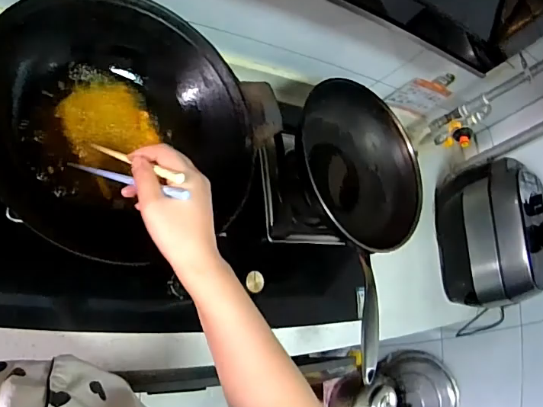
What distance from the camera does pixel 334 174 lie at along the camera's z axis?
86.4 centimetres

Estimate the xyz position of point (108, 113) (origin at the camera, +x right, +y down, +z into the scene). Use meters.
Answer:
(-0.216, -0.122, 0.590)

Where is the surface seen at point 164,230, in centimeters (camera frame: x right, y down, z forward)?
(-9.3, 2.3, 39.9)

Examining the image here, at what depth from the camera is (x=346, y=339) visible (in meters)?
0.881

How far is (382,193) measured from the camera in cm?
90.6

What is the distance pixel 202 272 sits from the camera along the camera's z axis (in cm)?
40.4

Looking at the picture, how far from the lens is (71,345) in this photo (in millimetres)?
574

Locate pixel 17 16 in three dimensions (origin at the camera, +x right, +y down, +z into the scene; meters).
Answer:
(-0.282, -0.219, 0.451)

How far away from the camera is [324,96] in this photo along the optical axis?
87.8cm

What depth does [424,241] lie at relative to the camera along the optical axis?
3.758 ft

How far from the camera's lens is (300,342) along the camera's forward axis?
0.831 metres

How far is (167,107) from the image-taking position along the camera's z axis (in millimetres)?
643
